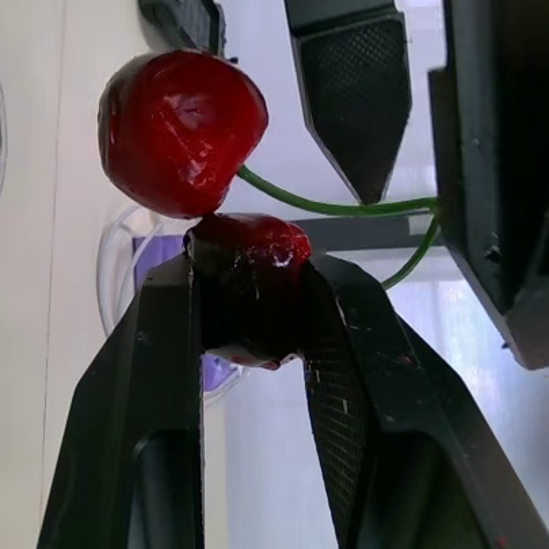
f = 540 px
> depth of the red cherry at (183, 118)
0.086 meters, roughly.
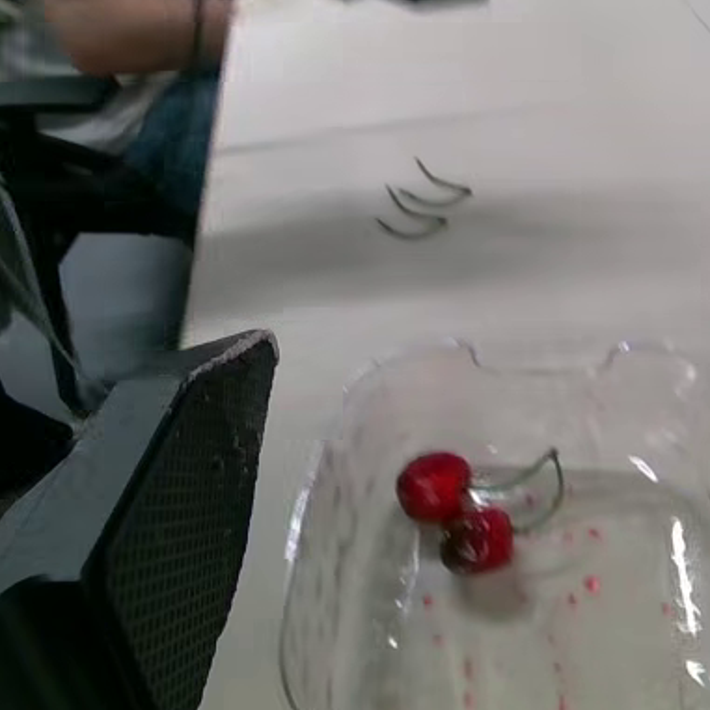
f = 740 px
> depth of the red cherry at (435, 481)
0.299 meters, roughly.
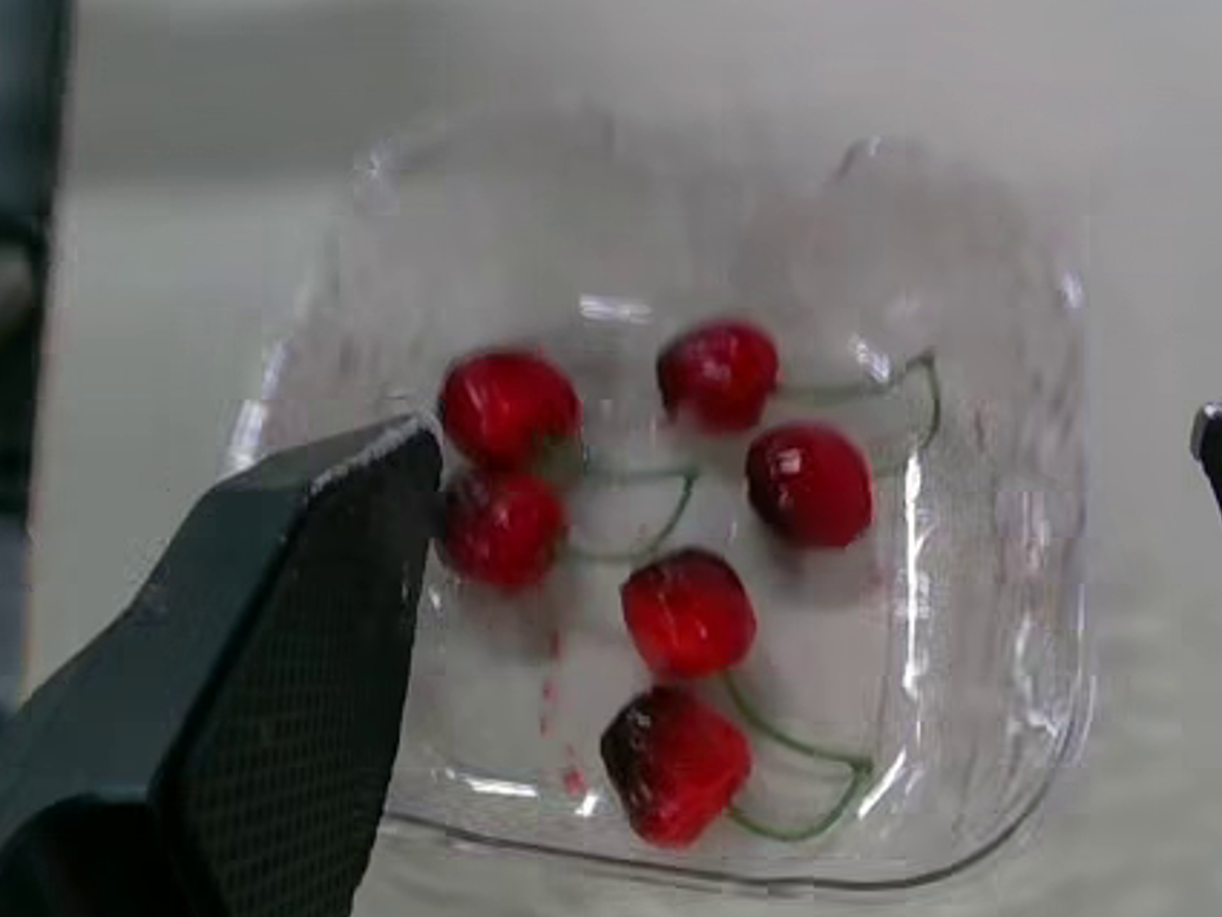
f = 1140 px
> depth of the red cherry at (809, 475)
0.266 meters, roughly.
